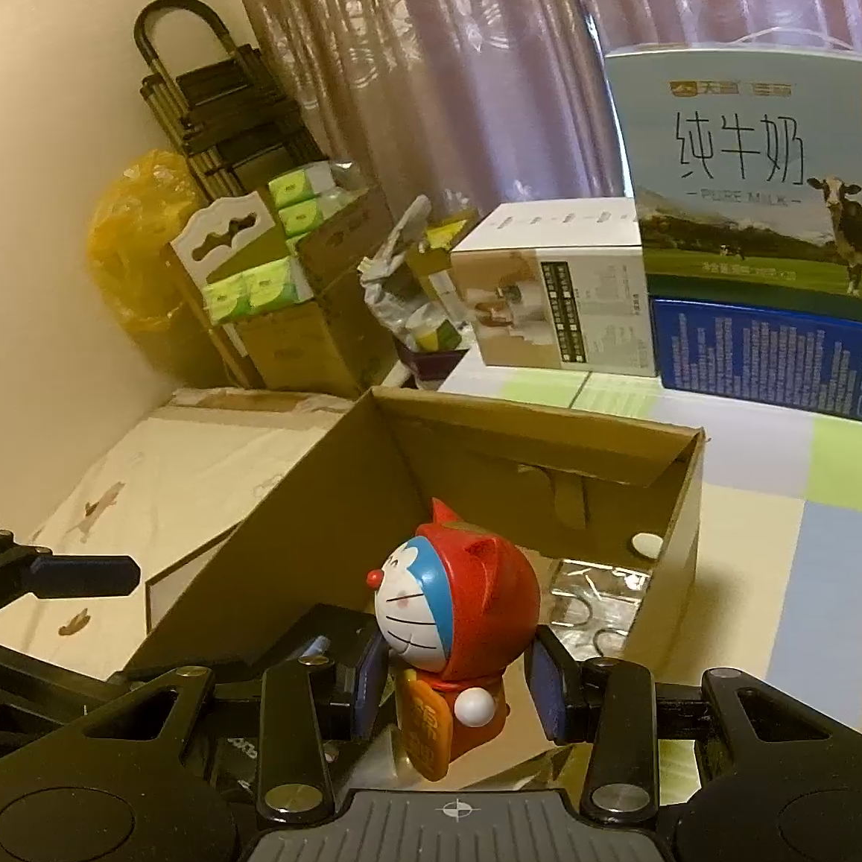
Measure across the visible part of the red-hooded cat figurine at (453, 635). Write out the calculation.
Real span ≈ 3.4 cm
Edges: (390, 649), (538, 617)
Apparent span = √((538 − 390)² + (649 − 617)²) = 151 px
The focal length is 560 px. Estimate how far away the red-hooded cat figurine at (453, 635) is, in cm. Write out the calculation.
Distance from the camera = focal length × real span / apparent span = 560 × 3.4 / 151 = 12.6 cm
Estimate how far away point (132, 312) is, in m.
1.234
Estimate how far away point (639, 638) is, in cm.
20.0
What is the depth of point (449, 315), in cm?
105.5
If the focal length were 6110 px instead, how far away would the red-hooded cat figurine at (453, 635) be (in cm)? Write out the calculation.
Distance from the camera = focal length × real span / apparent span = 6110 × 3.4 / 151 = 137.6 cm
